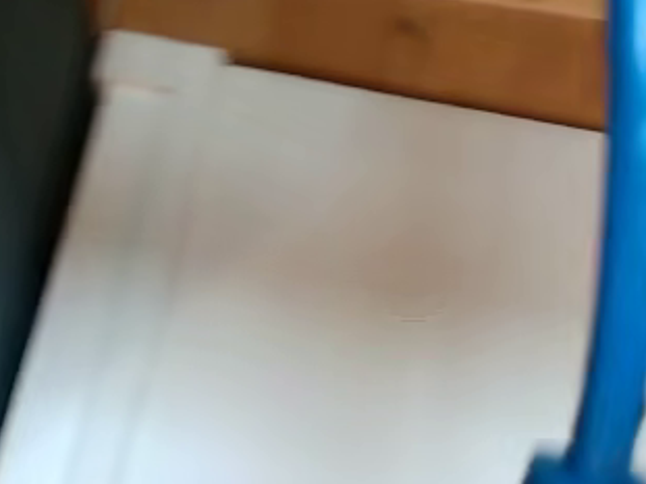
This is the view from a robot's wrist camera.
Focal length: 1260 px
Measure the spot at x=312, y=312 to the spot at x=368, y=115, straight line.
A: 0.36 metres B: 0.75 metres
-> A
Can you tell how far the spot at x=185, y=217 is from the camera?
A: 5.22 metres B: 1.99 metres C: 8.45 metres D: 3.22 metres
-> B
Measure the straight-line distance from the spot at x=281, y=204 to the spot at x=580, y=142.
A: 0.16 metres B: 0.90 metres C: 0.28 metres D: 0.50 metres
-> D
How far is the spot at x=368, y=115 from me, looking through this camera?
A: 0.26 metres B: 0.52 metres C: 1.05 metres D: 2.10 metres
-> D
Along the viewing direction, how far away is the spot at x=281, y=204?
A: 2.01 metres B: 3.51 metres
-> A
Could you estimate how far the spot at x=57, y=281 is from the camera?
A: 0.54 metres B: 1.92 metres C: 1.02 metres D: 3.61 metres
-> B
How much distance separates the camera from the spot at x=580, y=142?
A: 1.08 metres B: 7.92 metres C: 4.07 metres D: 2.10 metres
-> D
Report the depth value at the spot at x=568, y=127.
A: 2.10 metres B: 0.97 metres C: 4.55 metres
-> A
